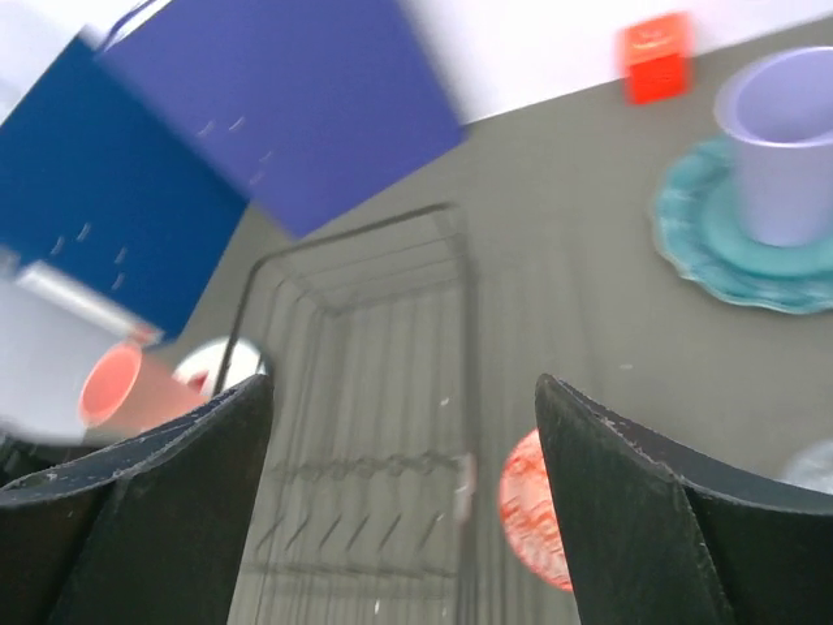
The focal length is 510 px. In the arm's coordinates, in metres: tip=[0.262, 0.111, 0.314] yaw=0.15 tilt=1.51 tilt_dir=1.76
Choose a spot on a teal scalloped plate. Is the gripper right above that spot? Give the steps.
Teal scalloped plate: pixel (698, 235)
Spot straight below the gripper: (595, 562)
Gap right in the image ≈ 0.144 m
Gap up in the image ≈ 0.249 m
Image right, in the arm's axes = (cos(yaw), sin(yaw)) = (cos(0.15), sin(0.15)) = (0.989, 0.149)
Image up, in the arm's axes = (-sin(yaw), cos(yaw)) = (-0.149, 0.989)
Move = gap right × image right + gap up × image up = 0.144 × (0.989, 0.149) + 0.249 × (-0.149, 0.989) = (0.105, 0.268) m
Goal = tip + move = (0.262, 0.111) + (0.105, 0.268) = (0.367, 0.379) m
Distance to move = √(0.105² + 0.268²) = 0.288 m
Lined up (within 0.02 m)? 0.288 ≥ 0.02, so no
